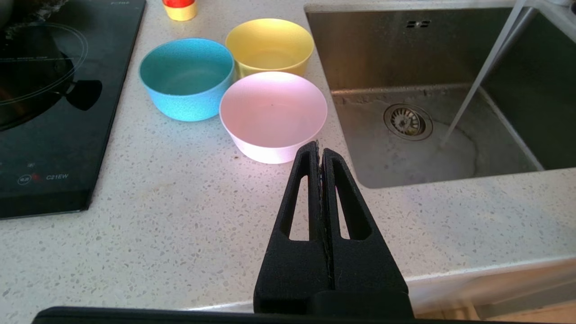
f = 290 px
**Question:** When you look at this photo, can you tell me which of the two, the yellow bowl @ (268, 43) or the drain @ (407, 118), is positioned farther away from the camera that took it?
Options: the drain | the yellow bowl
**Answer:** the drain

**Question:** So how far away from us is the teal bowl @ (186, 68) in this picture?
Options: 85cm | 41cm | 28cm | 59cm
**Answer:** 41cm

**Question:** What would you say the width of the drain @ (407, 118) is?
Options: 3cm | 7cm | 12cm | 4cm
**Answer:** 12cm

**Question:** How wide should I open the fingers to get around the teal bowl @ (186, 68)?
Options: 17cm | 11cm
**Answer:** 11cm

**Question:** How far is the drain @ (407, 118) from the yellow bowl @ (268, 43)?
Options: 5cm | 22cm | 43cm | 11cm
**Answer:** 43cm

